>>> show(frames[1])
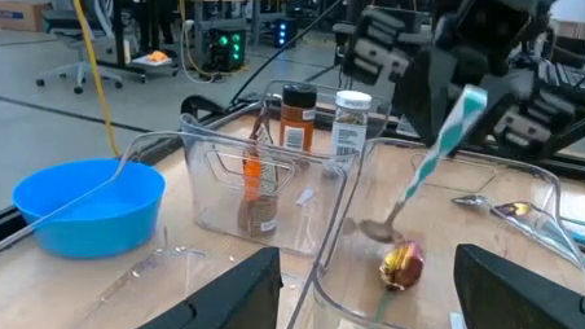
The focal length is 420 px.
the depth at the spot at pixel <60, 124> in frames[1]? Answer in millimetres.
Approx. 2650 millimeters
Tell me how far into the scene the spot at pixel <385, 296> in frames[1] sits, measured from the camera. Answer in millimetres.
Approx. 346 millimeters
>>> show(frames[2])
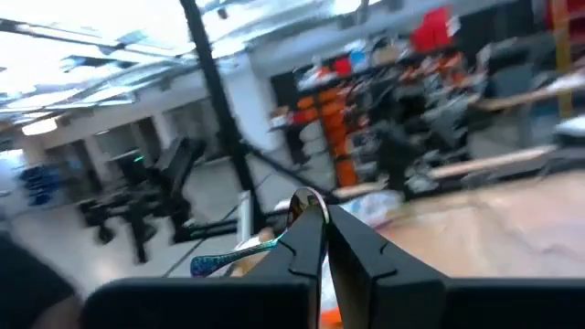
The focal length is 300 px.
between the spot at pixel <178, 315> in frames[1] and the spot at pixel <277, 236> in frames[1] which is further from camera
The spot at pixel <277, 236> in frames[1]
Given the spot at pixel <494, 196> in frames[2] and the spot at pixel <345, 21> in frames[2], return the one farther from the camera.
The spot at pixel <345, 21> in frames[2]
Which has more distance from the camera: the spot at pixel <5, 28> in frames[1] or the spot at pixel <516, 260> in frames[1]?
The spot at pixel <5, 28> in frames[1]
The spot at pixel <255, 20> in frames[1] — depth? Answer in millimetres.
Approx. 4285 millimeters
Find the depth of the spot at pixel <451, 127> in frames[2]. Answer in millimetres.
Approx. 485 millimeters
